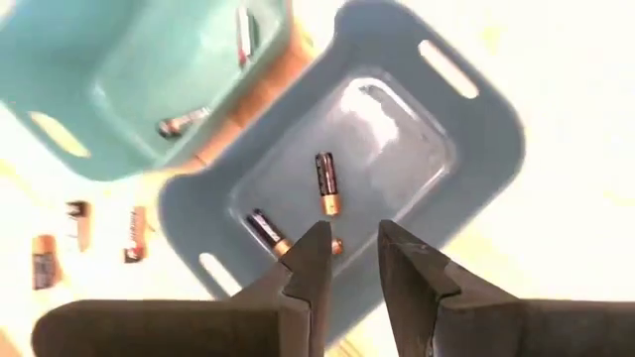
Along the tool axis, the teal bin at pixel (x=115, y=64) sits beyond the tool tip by 8.1 inches.
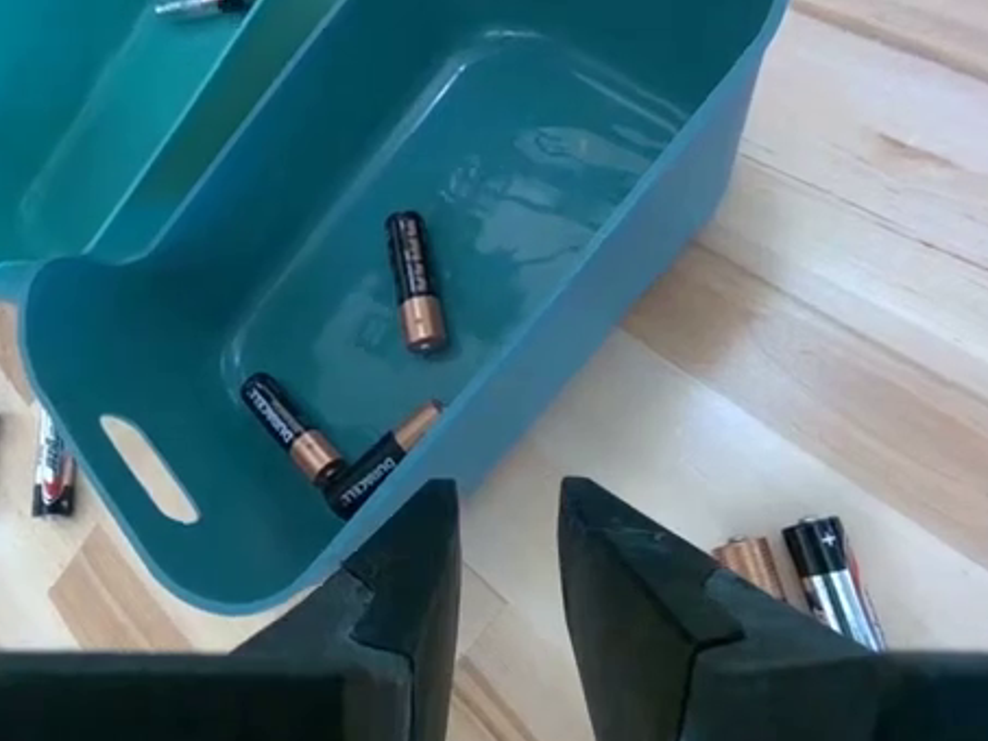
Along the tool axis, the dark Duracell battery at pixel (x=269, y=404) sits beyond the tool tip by 5.3 inches.
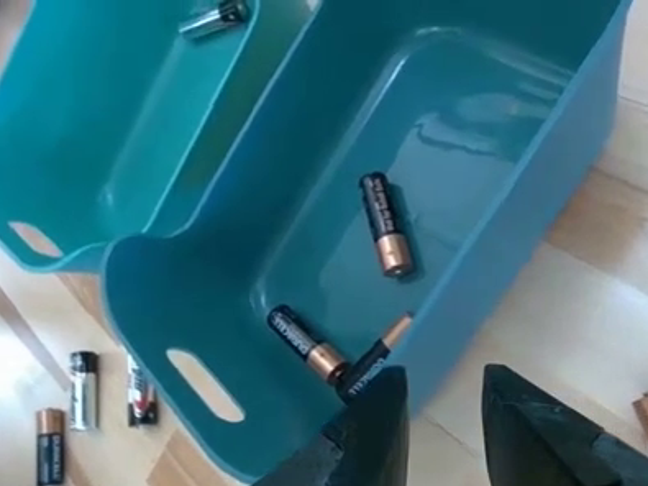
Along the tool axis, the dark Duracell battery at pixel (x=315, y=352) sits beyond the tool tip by 4.8 inches.
